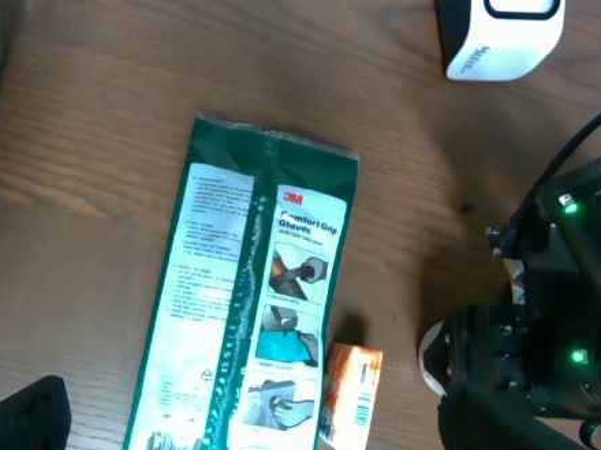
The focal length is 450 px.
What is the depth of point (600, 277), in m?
0.194
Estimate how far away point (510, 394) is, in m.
0.264
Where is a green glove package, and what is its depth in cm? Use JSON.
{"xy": [223, 427], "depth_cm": 31.1}
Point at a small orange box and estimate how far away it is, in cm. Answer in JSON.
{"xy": [353, 372], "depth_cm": 32.1}
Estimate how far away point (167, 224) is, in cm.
37.2
